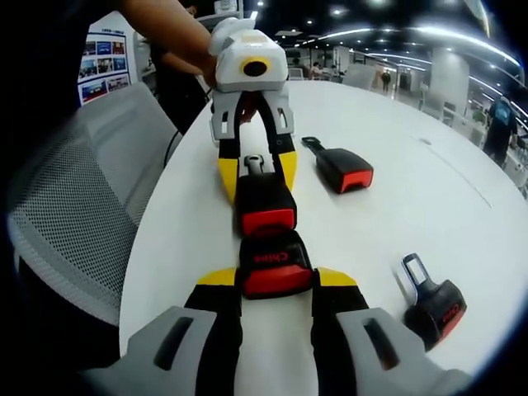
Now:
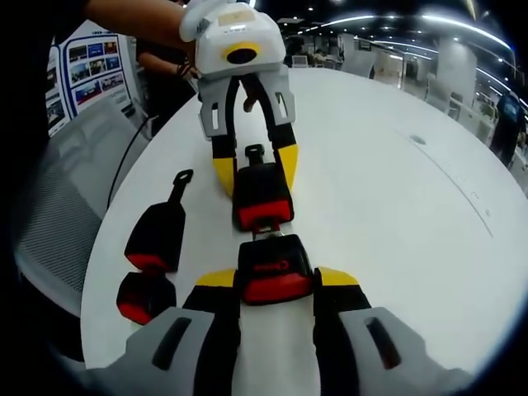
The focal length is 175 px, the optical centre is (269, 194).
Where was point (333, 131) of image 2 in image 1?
[364, 136]
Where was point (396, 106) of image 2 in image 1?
[400, 117]
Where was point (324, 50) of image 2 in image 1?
[320, 63]
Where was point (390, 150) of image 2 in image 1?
[408, 151]
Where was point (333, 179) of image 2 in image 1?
[381, 167]
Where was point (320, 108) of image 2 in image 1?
[345, 118]
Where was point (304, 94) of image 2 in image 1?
[324, 105]
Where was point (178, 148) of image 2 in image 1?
hidden
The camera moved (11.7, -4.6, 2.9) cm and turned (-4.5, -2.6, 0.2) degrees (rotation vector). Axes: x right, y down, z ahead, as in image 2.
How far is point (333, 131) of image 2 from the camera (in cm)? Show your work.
In image 1: (364, 136)
Lens distortion: too large to triangulate
Depth ≈ 29.5 cm
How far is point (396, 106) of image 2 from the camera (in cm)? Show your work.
In image 1: (400, 117)
Lens distortion: too large to triangulate
Depth ≈ 44.2 cm
